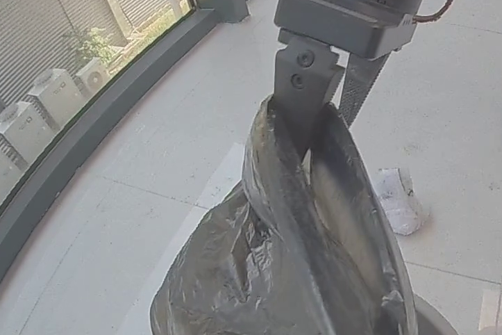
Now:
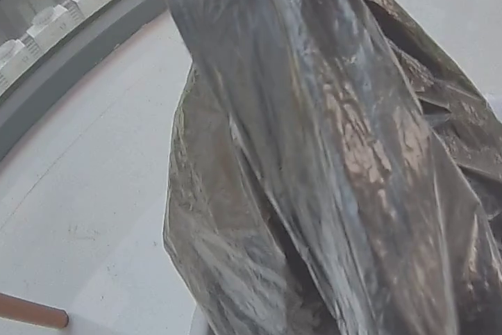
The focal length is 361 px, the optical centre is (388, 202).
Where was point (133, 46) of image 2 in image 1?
[72, 191]
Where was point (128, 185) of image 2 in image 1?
[101, 324]
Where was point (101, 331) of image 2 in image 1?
out of view
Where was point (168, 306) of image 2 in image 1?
out of view
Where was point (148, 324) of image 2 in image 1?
out of view
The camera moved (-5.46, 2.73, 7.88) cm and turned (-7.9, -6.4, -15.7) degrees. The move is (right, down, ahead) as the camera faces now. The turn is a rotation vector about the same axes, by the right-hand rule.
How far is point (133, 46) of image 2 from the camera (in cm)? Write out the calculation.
Same point in image 1: (72, 191)
Lens distortion: too large to triangulate
Depth by eye: about 60.9 cm
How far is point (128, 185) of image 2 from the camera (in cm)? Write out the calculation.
Same point in image 1: (101, 324)
Lens distortion: too large to triangulate
Depth by eye: about 47.5 cm
